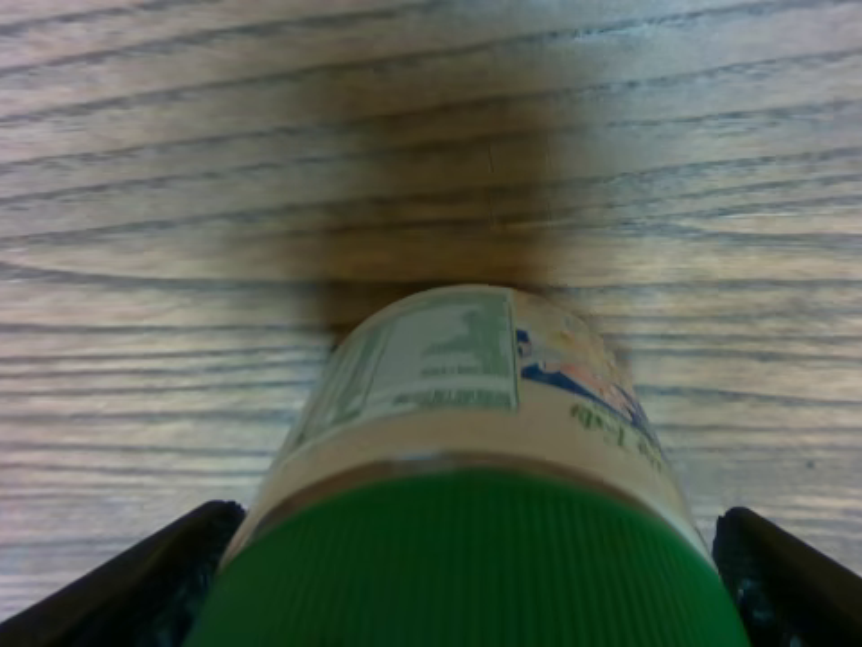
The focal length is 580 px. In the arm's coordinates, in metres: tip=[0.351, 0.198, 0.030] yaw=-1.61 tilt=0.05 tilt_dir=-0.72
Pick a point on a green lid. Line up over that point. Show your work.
Green lid: pixel (485, 558)
Where the gripper would land: (479, 416)
Offset right in the picture ~ -0.001 m
Offset up in the picture ~ 0.026 m (as if seen from straight overhead; perspective puts the point's pixel below the landing spot)
Picture right, in the arm's axes = (cos(yaw), sin(yaw)) = (cos(-1.61), sin(-1.61)) = (-0.039, -0.999)
Picture up, in the arm's axes = (-sin(yaw), cos(yaw)) = (0.999, -0.039)
Move = offset right * picture right + offset up * picture up = -0.001 * (-0.039, -0.999) + 0.026 * (0.999, -0.039) = (0.026, 0.000) m
Goal = tip + move = (0.351, 0.198) + (0.026, 0.000) = (0.377, 0.198) m
Length of the move = sqrt(0.026**2 + 0.000**2) = 0.026 m
Lined up before the move (within 0.02 m)? 0.026 >= 0.02, so no
